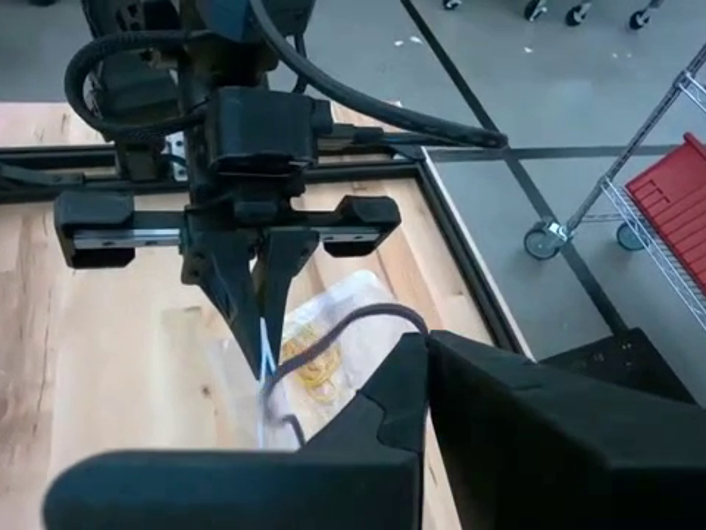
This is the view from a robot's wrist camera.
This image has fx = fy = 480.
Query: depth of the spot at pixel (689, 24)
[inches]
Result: 133.0 inches
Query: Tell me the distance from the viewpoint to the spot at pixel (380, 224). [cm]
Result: 29.2 centimeters
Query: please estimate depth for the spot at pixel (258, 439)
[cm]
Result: 44.4 centimeters
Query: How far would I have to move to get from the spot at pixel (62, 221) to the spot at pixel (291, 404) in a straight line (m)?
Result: 0.302 meters
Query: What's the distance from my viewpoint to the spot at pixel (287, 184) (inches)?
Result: 10.4 inches
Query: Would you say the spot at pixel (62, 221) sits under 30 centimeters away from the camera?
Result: yes
